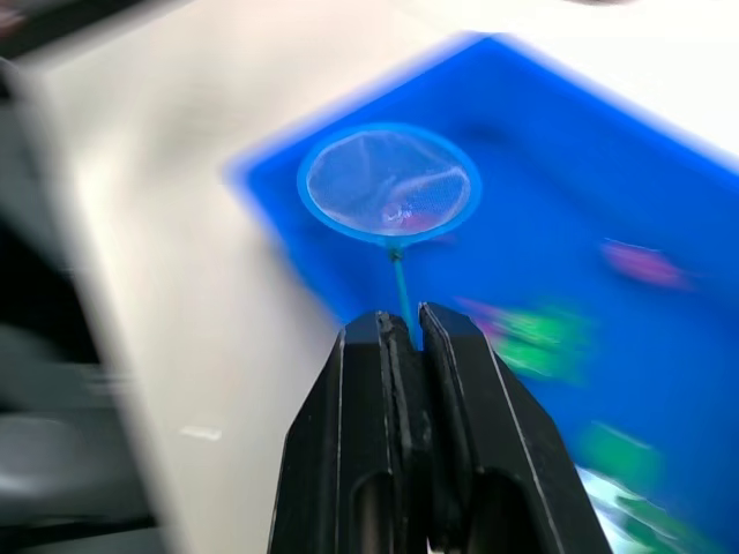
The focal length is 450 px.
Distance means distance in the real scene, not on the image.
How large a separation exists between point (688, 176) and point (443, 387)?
0.226 meters

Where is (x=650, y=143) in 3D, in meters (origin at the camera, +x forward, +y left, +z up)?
(0.229, -0.144, 0.067)

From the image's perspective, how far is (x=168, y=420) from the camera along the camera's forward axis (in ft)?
0.916

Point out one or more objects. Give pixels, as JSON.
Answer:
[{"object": "net", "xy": [388, 185]}]

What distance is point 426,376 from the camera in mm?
72

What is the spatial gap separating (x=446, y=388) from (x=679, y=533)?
0.602 ft

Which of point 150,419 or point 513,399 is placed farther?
point 150,419

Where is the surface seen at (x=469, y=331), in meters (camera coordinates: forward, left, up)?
(0.075, -0.017, -0.010)

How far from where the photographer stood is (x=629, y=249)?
0.840 ft

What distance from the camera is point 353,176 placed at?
195 mm

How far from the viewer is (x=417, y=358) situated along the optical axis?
2.97 inches

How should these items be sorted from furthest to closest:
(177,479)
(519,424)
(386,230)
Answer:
(177,479), (386,230), (519,424)

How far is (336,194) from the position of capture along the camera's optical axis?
0.642 feet

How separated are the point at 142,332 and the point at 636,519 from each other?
0.308 m

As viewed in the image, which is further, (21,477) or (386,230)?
(21,477)

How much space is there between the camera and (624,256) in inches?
9.99

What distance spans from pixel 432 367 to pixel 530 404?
1.6 cm

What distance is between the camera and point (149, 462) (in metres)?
0.265
